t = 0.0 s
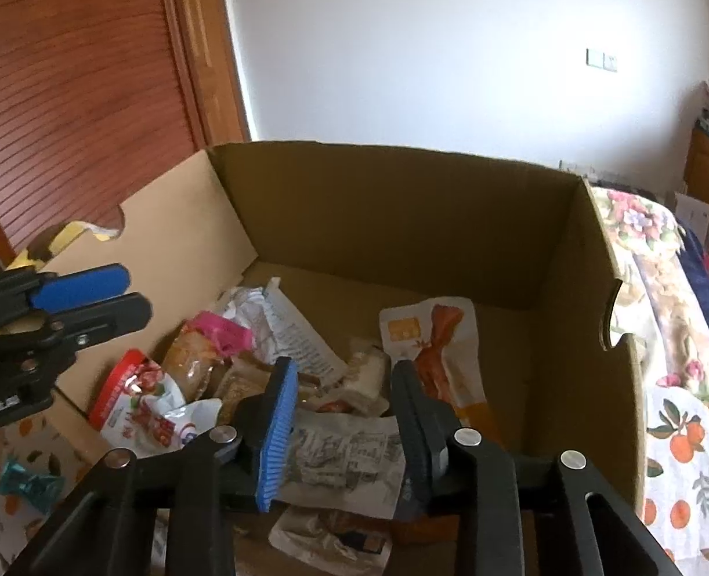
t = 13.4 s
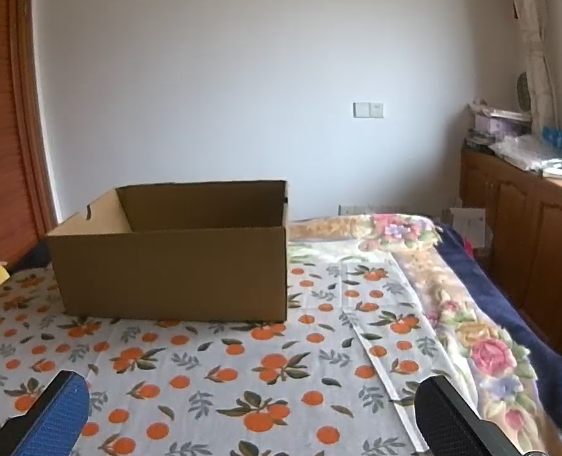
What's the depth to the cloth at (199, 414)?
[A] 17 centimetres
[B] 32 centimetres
B
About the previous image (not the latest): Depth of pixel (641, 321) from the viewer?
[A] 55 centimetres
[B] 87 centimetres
A
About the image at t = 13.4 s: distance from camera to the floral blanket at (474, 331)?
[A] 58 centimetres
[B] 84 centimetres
B
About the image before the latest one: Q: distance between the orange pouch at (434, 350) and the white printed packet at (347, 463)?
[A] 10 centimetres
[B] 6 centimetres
A
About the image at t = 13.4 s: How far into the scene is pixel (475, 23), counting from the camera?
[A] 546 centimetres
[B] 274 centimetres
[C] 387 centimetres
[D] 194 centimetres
D
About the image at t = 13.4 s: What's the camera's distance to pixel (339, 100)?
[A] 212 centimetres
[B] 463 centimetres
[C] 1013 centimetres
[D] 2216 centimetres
A
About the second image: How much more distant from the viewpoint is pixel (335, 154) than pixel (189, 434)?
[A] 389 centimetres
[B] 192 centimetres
B
